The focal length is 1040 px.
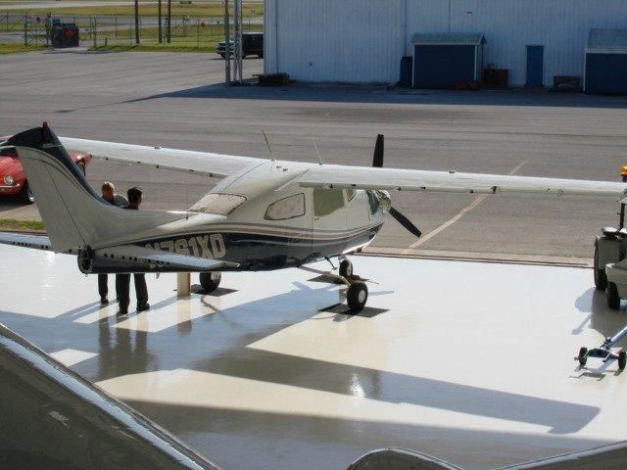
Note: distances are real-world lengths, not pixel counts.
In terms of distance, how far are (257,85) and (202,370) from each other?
151 ft

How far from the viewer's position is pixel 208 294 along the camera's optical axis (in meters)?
17.7

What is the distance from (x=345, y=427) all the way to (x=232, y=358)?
3.06m

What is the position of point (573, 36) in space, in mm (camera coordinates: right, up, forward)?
(13817, 10538, 55188)

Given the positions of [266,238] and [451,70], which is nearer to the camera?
[266,238]

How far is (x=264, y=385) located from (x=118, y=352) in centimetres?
253

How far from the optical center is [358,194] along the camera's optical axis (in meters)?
17.2

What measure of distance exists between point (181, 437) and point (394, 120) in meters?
32.8

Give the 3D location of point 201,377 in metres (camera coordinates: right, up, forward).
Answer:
(-1.44, -1.84, 13.38)

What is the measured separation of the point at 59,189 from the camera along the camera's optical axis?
45.2 ft

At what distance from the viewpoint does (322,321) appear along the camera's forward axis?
635 inches

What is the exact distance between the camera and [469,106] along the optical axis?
4903 cm

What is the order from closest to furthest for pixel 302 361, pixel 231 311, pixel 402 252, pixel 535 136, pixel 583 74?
pixel 302 361
pixel 231 311
pixel 402 252
pixel 535 136
pixel 583 74

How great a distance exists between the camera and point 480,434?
11.4m

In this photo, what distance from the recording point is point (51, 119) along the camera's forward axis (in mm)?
42312

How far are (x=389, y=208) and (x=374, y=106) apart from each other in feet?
103

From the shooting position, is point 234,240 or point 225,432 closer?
point 225,432

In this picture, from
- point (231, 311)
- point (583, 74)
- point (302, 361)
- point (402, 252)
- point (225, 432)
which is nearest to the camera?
point (225, 432)

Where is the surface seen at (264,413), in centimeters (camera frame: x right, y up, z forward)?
(-57, -207, 1204)

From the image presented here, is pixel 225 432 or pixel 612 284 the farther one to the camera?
pixel 612 284

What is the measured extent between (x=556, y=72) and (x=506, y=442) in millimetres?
47191

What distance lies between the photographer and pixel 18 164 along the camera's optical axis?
83.7 feet

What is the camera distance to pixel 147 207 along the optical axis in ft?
81.8
